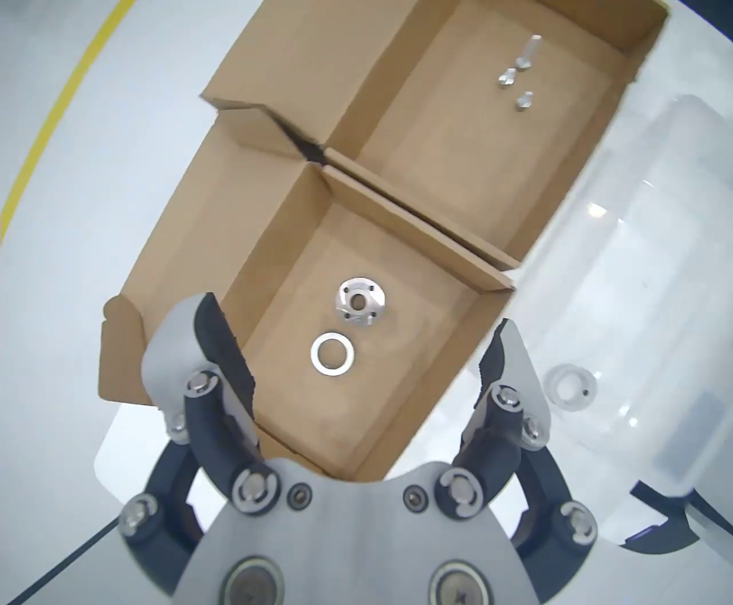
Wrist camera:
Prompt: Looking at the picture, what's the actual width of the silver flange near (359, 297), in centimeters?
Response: about 5.6 centimetres

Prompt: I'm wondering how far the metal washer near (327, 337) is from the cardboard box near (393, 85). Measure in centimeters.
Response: about 28.9 centimetres

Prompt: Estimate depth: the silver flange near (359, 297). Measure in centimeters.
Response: about 32.0 centimetres

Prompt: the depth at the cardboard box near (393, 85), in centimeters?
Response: about 29.1 centimetres

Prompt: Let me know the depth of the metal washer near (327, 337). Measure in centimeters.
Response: about 31.5 centimetres

